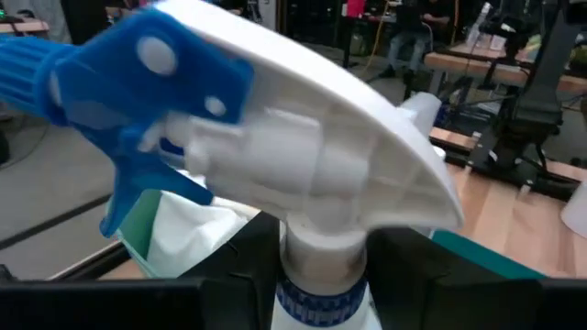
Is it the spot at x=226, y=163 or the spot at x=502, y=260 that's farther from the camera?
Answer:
The spot at x=502, y=260.
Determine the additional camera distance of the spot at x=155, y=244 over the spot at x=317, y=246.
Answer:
Roughly 27.2 cm.
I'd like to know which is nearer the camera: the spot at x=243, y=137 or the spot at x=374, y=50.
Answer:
The spot at x=243, y=137.
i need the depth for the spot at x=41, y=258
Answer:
Roughly 145.1 cm.
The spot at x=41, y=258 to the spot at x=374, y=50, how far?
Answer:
Roughly 468.7 cm.
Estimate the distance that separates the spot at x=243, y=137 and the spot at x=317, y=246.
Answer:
Roughly 3.5 cm.
